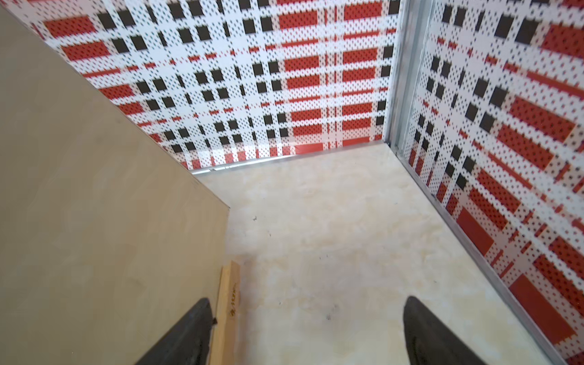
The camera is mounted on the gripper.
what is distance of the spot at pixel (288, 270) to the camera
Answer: 32.5 cm.
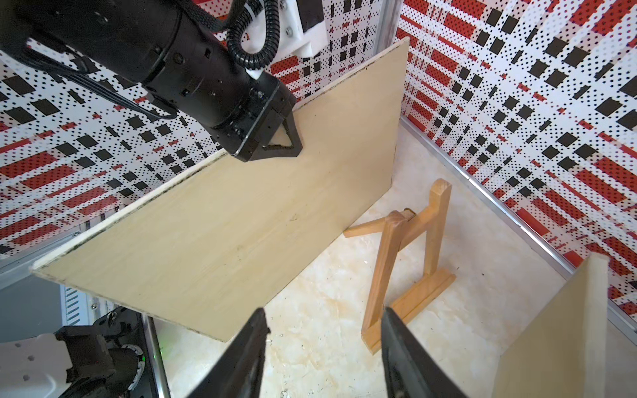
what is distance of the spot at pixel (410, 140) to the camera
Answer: 61.2 cm.
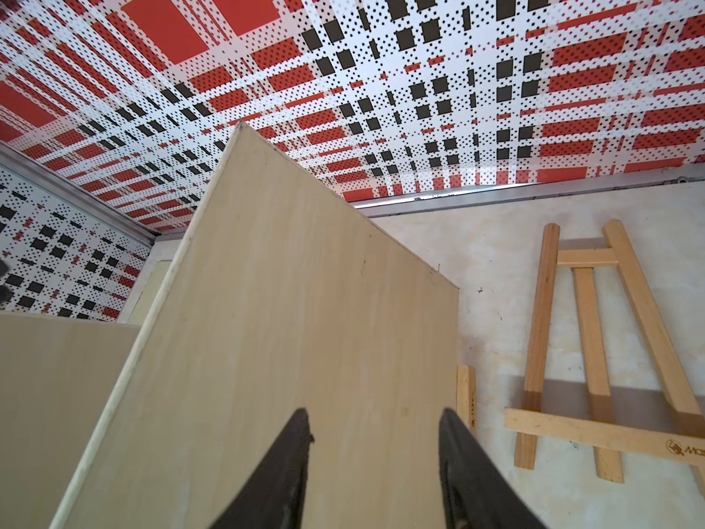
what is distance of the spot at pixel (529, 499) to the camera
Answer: 30.4 cm.
